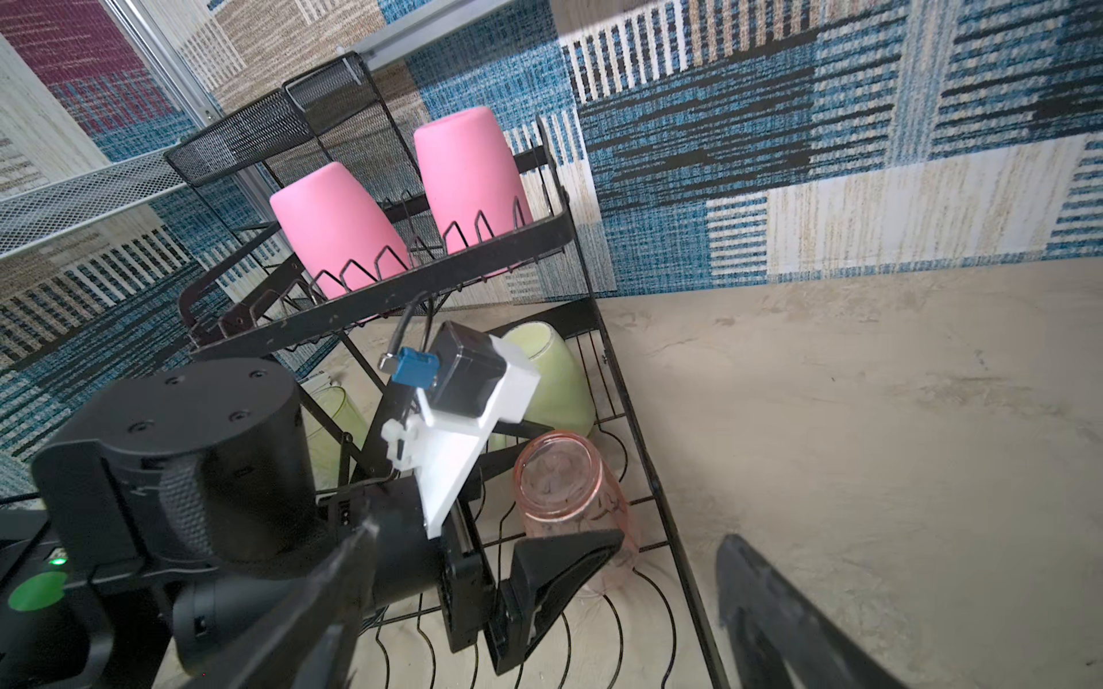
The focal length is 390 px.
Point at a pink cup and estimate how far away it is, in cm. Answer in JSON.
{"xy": [335, 223], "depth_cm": 28.8}
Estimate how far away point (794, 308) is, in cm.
45.9
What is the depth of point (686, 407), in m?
0.407
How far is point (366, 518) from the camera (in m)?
0.191
